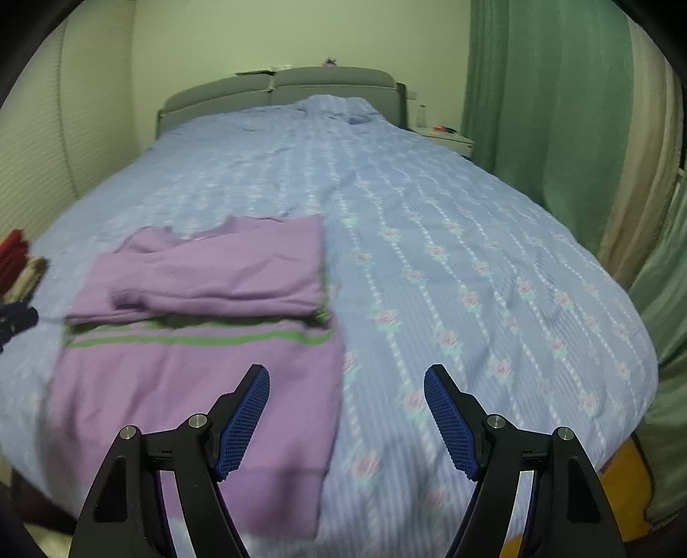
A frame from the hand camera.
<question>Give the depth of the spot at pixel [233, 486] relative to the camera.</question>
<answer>about 129 mm</answer>
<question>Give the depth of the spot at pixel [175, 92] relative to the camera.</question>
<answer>about 1329 mm</answer>
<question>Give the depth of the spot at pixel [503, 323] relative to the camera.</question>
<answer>about 236 mm</answer>
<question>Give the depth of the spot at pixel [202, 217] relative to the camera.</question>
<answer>about 363 mm</answer>
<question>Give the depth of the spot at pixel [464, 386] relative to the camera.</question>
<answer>about 191 mm</answer>
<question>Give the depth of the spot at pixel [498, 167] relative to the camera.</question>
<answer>about 1195 mm</answer>
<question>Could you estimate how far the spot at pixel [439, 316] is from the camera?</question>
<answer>about 240 mm</answer>
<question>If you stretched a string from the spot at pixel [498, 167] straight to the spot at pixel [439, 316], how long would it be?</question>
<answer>about 1431 mm</answer>
